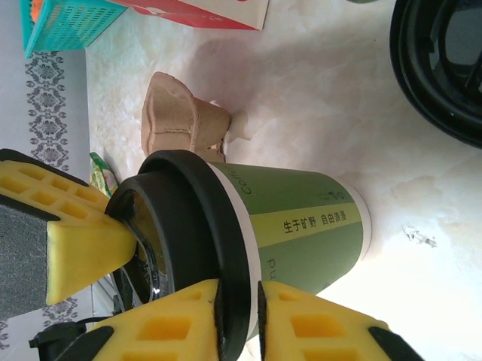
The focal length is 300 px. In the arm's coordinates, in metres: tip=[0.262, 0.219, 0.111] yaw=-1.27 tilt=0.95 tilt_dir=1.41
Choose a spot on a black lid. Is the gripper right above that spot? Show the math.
Black lid: pixel (435, 34)
Where the gripper would land: (243, 295)
Error right in the picture ≈ 0.028 m
Error up in the picture ≈ 0.089 m
Picture right, in the arm's axes = (cos(yaw), sin(yaw)) = (cos(-1.27), sin(-1.27)) = (0.296, -0.955)
Picture up, in the arm's axes = (-sin(yaw), cos(yaw)) = (0.955, 0.296)
Move = error right * picture right + error up * picture up = 0.028 * (0.296, -0.955) + 0.089 * (0.955, 0.296) = (0.093, 0.000) m
Target = tip + move = (0.262, 0.219) + (0.093, 0.000) = (0.355, 0.219) m
Length of the move = sqrt(0.093^2 + 0.000^2) = 0.093 m
Lined up (within 0.02 m)? 0.093 >= 0.02, so no
